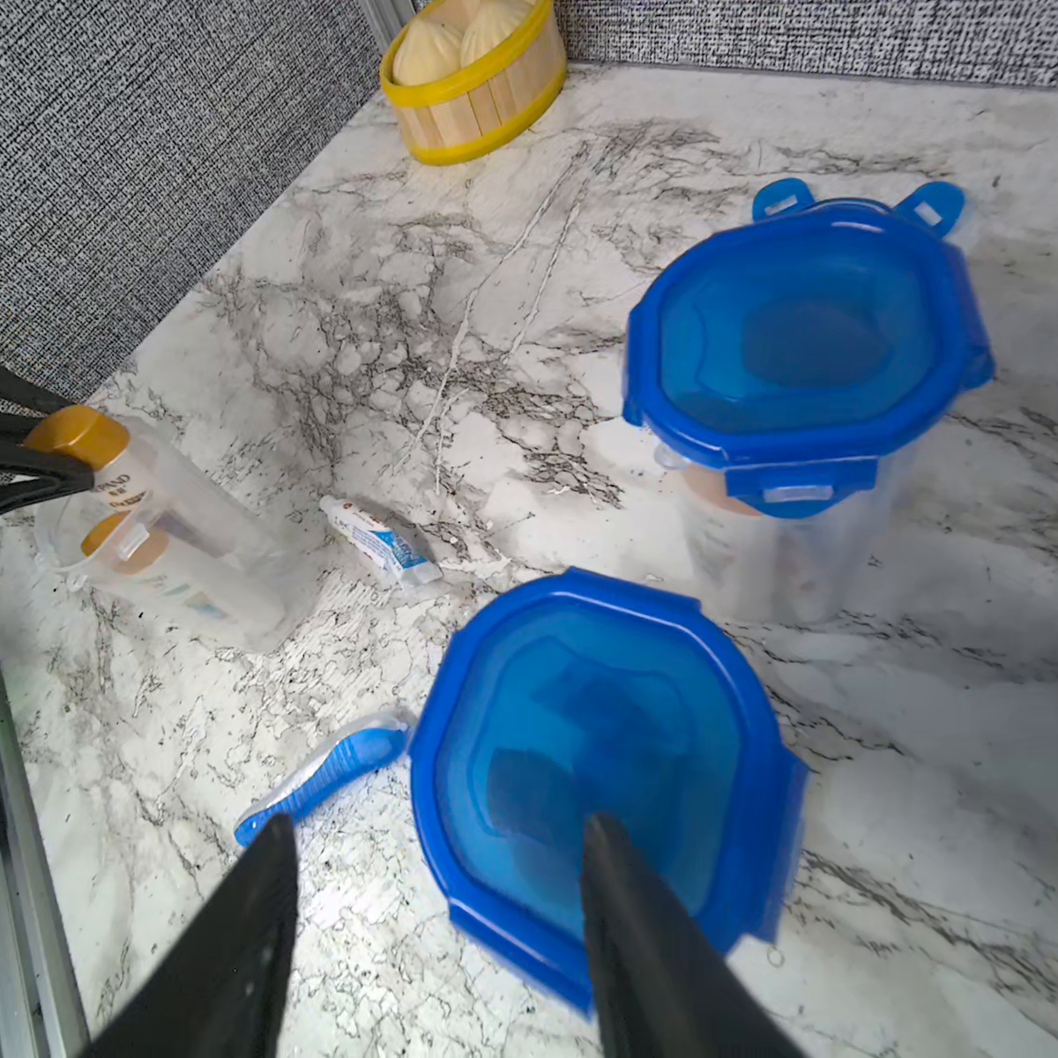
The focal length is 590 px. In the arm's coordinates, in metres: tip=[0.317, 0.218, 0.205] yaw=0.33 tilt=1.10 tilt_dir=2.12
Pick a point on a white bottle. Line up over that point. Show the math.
White bottle: at (78, 438)
Where the gripper would land: (530, 877)
Offset right in the image ≈ -0.182 m
Offset up in the image ≈ 0.155 m
Image right, in the arm's axes = (cos(yaw), sin(yaw)) = (cos(0.33), sin(0.33)) = (0.946, 0.324)
Image up, in the arm's axes = (-sin(yaw), cos(yaw)) = (-0.324, 0.946)
Move = offset right · image right + offset up · image up = -0.182 · (0.946, 0.324) + 0.155 · (-0.324, 0.946) = (-0.222, 0.088) m
Target = tip + move = (0.317, 0.218) + (-0.222, 0.088) = (0.095, 0.306) m
Length of the move = √((-0.222)² + 0.088²) = 0.239 m
Lined up before the move (within 0.02 m)? 0.239 ≥ 0.02, so no
